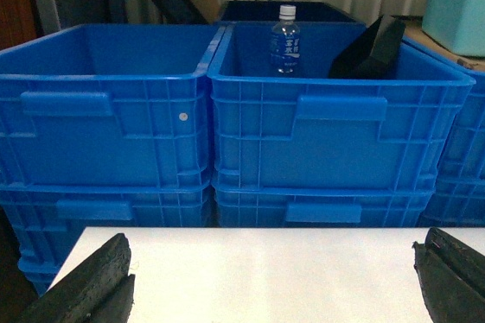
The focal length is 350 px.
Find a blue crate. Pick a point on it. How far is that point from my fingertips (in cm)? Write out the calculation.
Where the fingertips would meet: pixel (276, 246), depth ≈ 10.0 cm
Blue crate: pixel (310, 131), depth ≈ 43.3 cm
Forward = object depth - fingertip depth = 43.3 - 10.0 = 33.3 cm
Right of the fingertips ≈ 7.2 cm
Down from the fingertips ≈ -6.7 cm
Straight-line distance = √(forward² + right² + down²) = √(33.3² + 7.2² + (-6.7)²) = 34.7 cm
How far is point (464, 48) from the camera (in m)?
0.51
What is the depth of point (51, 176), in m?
0.47
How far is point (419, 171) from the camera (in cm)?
46.0
